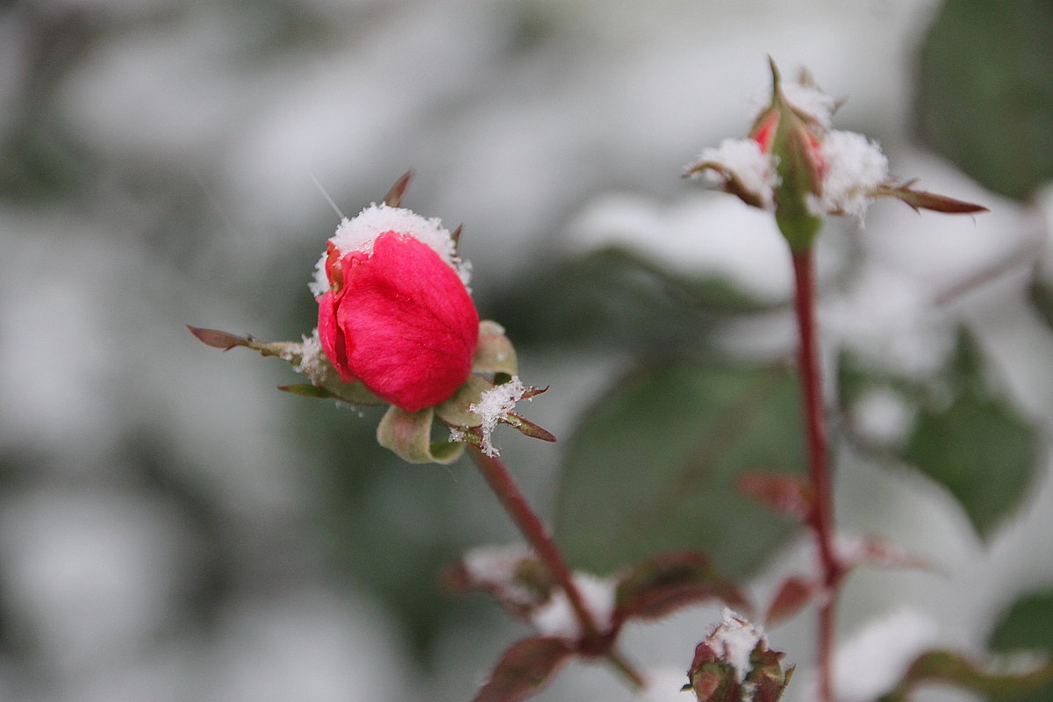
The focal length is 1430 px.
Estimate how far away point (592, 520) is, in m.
0.274
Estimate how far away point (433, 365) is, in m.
0.186
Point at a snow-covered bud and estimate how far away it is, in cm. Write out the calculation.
Position in the image: (807, 167)
Endpoints: (705, 149), (983, 211)
Apparent size = sqrt((983 - 705)**2 + (211 - 149)**2) = 285 px
Physical size ~ 3.8 cm
Depth = focal length * physical size / apparent size = 1430 * 3.8 / 285 = 19.1 cm
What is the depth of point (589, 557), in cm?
26.9
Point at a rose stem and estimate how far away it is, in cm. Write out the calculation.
Position in the image: (546, 552)
Endpoints: (469, 444), (638, 689)
Apparent size = sqrt((638 - 469)**2 + (689 - 444)**2) = 298 px
Physical size ~ 4.3 cm
Depth = focal length * physical size / apparent size = 1430 * 4.3 / 298 = 20.6 cm
